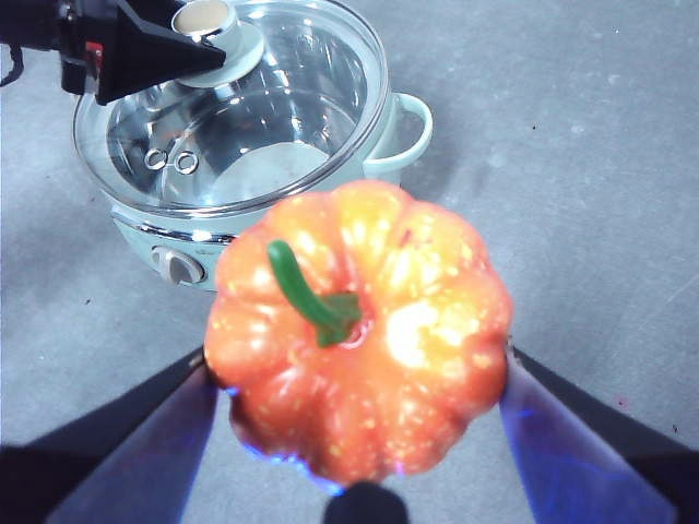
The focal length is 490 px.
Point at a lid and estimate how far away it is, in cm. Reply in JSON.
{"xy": [214, 142], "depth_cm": 48.6}
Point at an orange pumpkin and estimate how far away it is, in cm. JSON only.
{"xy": [363, 368], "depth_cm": 10.3}
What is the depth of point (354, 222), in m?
0.11
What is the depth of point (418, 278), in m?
0.11
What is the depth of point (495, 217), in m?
0.45
